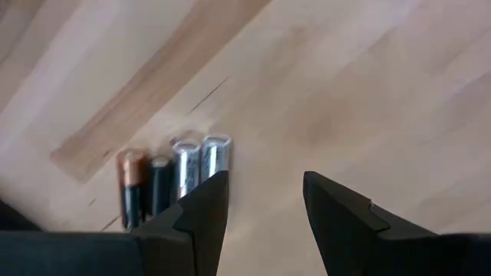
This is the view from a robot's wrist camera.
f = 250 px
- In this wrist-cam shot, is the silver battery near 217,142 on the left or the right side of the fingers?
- Left.
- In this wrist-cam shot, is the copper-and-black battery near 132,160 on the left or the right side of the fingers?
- Left.
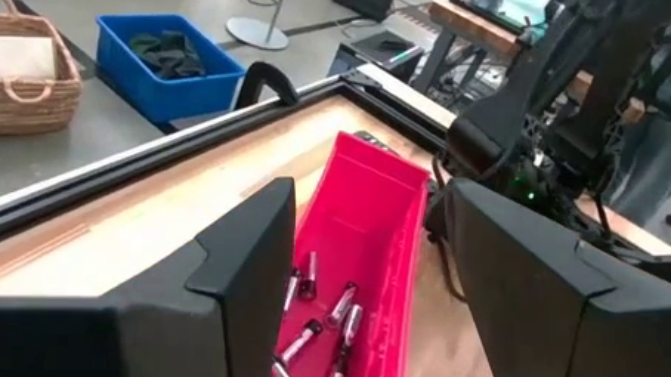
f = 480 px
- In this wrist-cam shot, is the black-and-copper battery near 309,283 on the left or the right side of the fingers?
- Left.
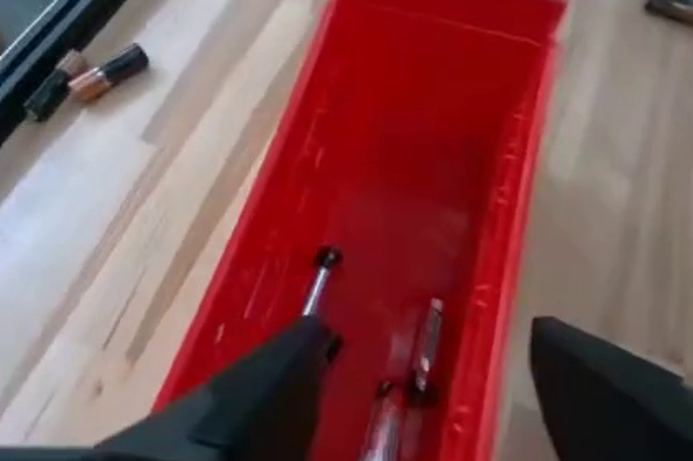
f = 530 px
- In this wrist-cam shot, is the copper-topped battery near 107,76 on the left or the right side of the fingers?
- Left.
